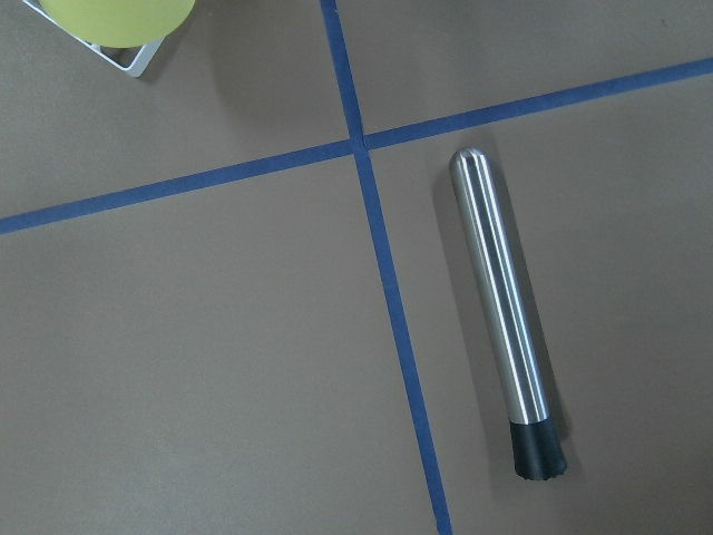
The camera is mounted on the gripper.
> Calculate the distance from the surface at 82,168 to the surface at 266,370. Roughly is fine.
7 inches
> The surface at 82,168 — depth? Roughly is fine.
13 inches
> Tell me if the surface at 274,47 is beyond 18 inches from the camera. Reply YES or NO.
NO
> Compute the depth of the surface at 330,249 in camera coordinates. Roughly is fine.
13 inches
